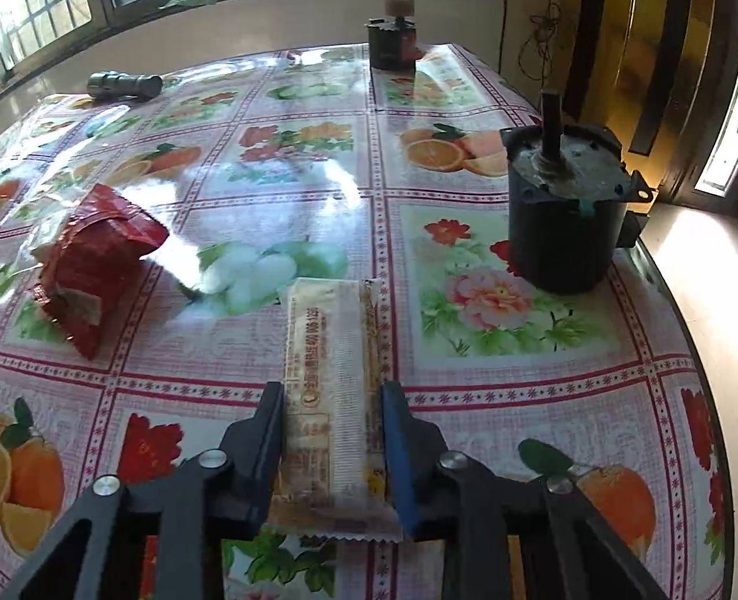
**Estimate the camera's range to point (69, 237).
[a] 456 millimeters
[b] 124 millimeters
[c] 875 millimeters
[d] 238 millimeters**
[b]

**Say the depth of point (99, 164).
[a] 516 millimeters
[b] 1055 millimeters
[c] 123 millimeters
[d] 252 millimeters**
[d]

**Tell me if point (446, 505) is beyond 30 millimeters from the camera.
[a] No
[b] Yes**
[b]

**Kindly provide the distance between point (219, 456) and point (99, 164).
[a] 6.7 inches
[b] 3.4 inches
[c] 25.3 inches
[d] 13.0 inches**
[d]

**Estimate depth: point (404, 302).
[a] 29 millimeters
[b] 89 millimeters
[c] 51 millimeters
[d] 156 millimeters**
[d]

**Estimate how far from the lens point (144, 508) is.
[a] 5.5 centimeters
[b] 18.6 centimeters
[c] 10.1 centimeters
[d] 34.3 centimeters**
[a]

